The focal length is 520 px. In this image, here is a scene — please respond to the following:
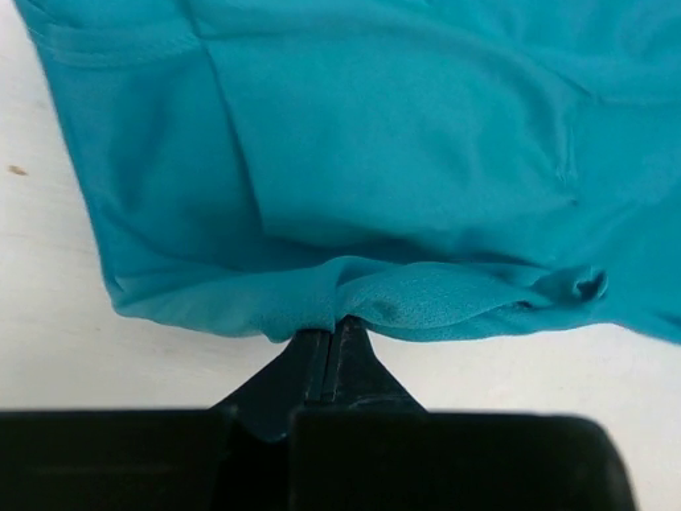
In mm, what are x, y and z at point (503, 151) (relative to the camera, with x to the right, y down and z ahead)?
(75, -48, 237)

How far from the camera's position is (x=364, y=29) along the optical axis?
0.689 ft

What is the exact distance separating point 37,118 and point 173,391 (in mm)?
144

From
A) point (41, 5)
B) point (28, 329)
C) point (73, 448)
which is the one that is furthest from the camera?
point (28, 329)

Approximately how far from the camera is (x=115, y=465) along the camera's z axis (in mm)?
33

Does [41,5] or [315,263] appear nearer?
[41,5]

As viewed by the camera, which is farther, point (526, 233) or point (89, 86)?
point (526, 233)

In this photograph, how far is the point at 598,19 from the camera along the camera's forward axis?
0.225 metres

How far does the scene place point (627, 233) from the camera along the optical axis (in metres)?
0.271

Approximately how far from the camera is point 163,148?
0.219 meters

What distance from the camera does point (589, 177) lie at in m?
0.252

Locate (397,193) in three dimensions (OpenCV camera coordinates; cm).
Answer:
(2.6, -2.8, 23.7)

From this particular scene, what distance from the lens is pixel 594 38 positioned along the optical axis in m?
0.227

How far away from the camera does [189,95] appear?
0.699ft

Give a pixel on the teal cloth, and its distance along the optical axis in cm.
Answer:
(405, 141), 23.1 cm

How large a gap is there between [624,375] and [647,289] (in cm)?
6.6

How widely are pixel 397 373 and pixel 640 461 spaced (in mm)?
209

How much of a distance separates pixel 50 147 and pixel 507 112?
0.638 ft
